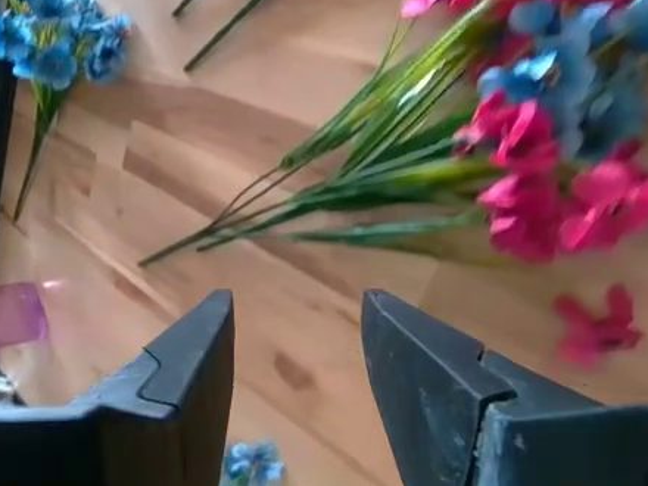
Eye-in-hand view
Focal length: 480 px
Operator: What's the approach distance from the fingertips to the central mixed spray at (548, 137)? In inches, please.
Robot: Approx. 3.3 inches
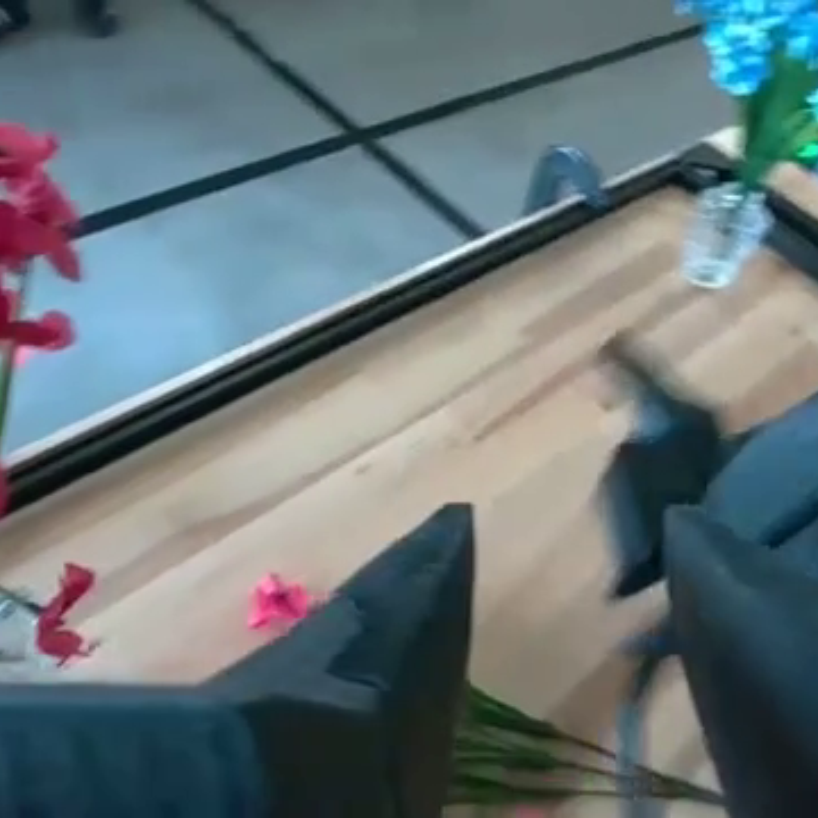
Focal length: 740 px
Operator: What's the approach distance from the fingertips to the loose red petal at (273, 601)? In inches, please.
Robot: Approx. 11.8 inches
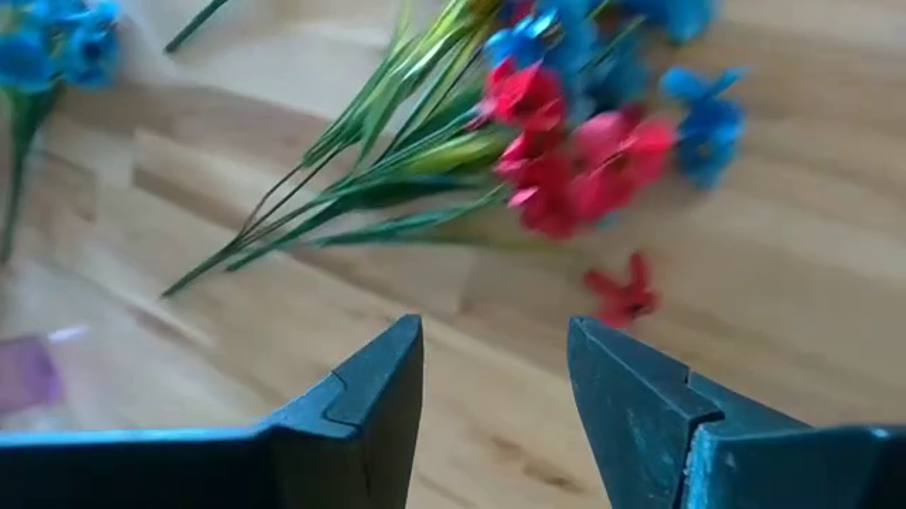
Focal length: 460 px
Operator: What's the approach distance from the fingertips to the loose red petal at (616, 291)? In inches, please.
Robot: Approx. 3.5 inches
